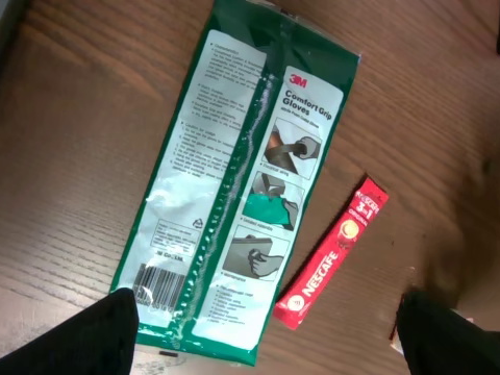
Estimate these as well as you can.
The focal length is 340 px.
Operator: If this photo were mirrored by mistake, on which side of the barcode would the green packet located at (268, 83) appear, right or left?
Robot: left
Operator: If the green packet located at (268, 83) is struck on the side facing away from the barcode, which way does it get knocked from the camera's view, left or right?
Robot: left
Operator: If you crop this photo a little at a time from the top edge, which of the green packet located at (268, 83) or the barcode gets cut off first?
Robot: the green packet
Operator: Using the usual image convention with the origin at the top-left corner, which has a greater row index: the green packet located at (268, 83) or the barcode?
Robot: the barcode
